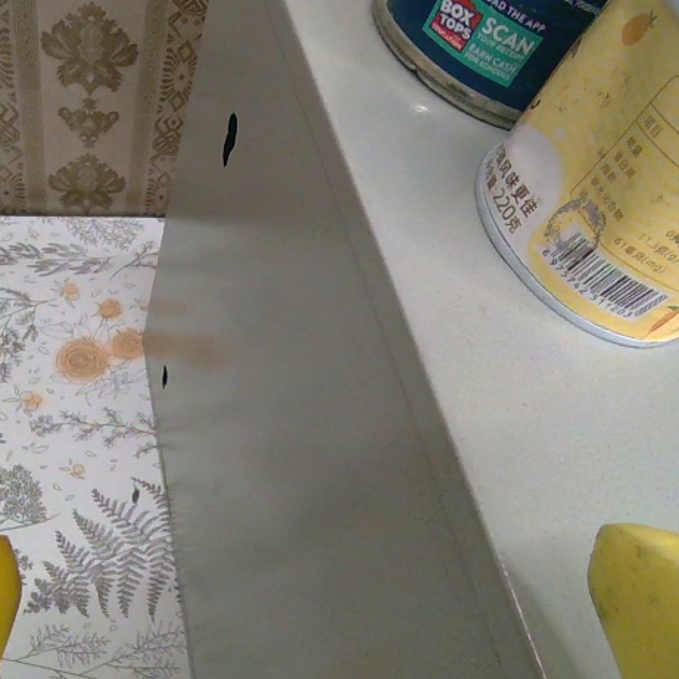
- yellow can in frame: Yes.
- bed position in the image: Not in this picture.
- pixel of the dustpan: Not visible.
